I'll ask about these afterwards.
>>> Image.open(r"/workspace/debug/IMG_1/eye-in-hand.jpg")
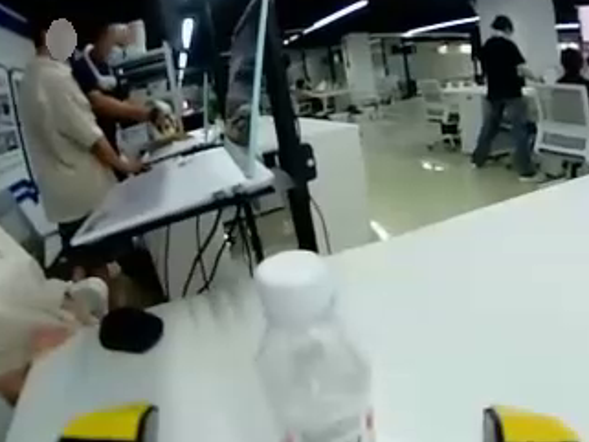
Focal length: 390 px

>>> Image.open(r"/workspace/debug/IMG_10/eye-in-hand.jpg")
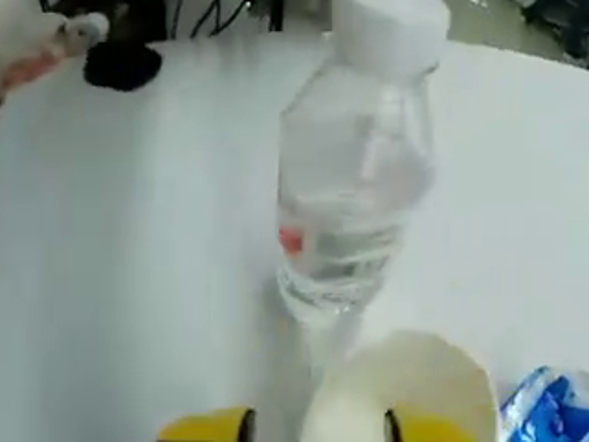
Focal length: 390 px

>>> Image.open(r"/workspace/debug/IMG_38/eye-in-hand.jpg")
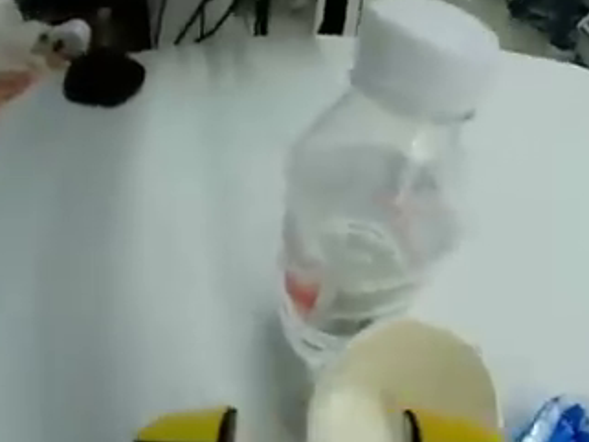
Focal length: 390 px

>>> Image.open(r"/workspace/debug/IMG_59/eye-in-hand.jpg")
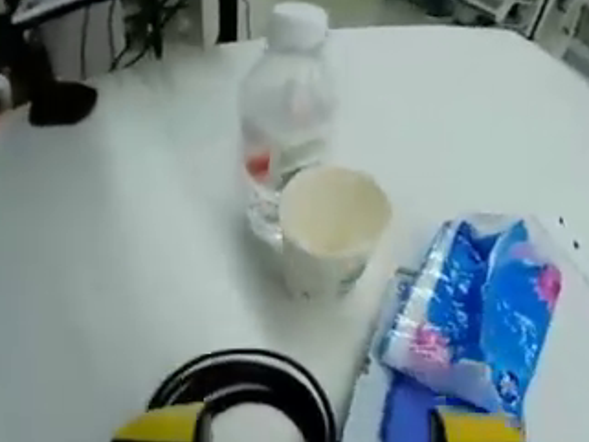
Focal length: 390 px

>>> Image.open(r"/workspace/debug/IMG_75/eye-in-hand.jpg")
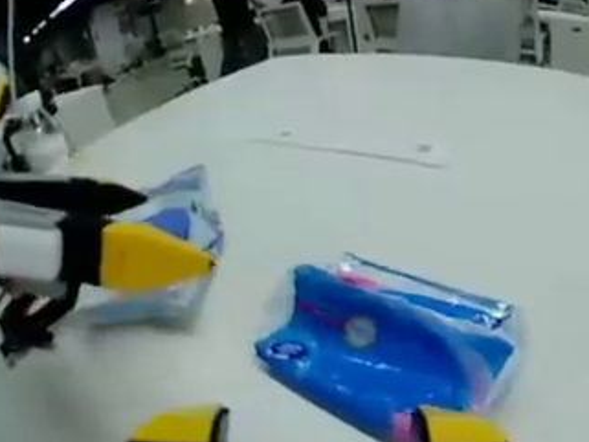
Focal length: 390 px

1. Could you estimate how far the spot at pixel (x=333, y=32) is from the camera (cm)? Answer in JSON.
{"result_cm": 315}
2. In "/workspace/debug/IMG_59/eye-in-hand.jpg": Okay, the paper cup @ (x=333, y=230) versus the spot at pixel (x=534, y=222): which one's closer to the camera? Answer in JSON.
{"result": "paper cup @ (x=333, y=230)"}
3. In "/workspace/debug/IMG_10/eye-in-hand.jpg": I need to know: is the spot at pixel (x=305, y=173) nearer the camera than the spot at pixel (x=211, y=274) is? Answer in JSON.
{"result": true}
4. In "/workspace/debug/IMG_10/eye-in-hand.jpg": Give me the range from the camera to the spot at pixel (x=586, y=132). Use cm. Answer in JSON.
{"result_cm": 37}
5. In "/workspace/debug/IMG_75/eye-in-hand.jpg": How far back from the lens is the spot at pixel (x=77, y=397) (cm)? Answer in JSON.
{"result_cm": 22}
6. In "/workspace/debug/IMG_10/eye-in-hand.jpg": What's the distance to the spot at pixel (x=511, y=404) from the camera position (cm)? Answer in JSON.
{"result_cm": 16}
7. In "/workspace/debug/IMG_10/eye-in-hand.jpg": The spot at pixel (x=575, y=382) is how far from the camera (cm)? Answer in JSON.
{"result_cm": 15}
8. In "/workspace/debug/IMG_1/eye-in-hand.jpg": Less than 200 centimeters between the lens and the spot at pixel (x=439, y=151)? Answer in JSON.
{"result": false}
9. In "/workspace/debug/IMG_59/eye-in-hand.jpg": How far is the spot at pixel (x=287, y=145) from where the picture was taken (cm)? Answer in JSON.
{"result_cm": 23}
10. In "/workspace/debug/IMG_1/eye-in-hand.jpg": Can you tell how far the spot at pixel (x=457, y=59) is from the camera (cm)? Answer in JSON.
{"result_cm": 473}
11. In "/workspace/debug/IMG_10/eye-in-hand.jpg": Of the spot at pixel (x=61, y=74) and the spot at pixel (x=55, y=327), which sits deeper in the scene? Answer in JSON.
{"result": "spot at pixel (x=61, y=74)"}
